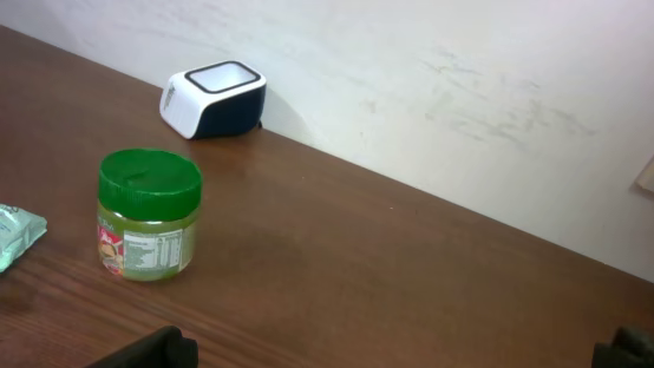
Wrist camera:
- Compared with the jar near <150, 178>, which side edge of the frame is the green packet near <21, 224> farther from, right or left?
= right
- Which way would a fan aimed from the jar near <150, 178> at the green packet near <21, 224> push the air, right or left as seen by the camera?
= left
